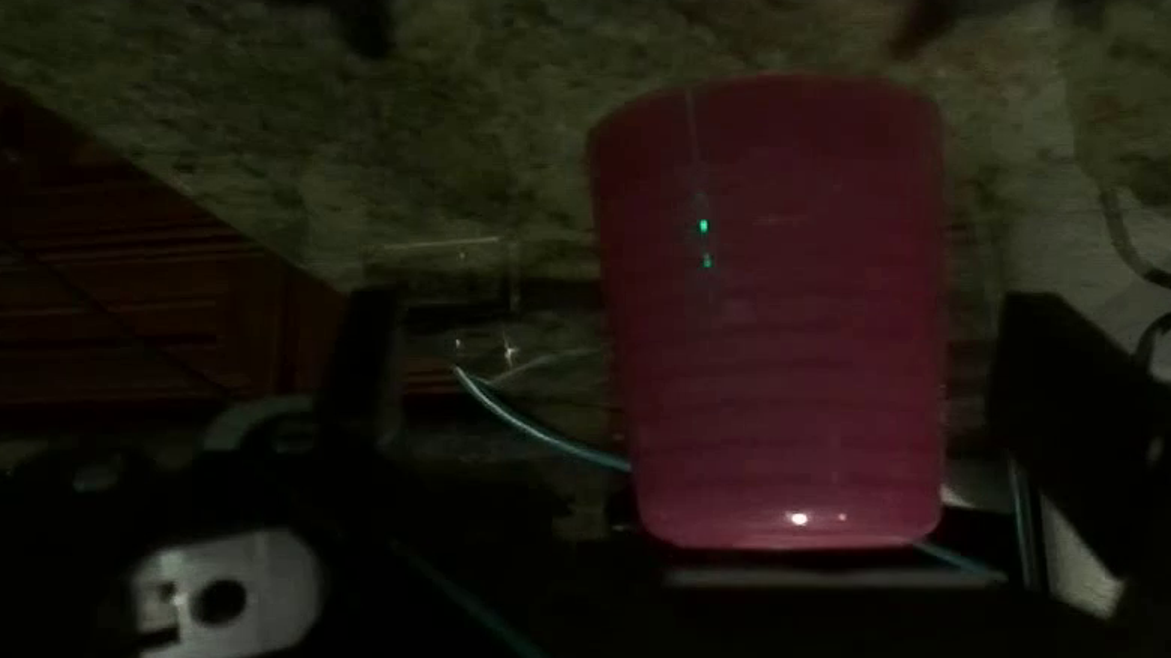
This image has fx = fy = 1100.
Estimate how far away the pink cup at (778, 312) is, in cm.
21.2
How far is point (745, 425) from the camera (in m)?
0.201
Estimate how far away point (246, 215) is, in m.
0.296
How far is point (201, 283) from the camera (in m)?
1.031
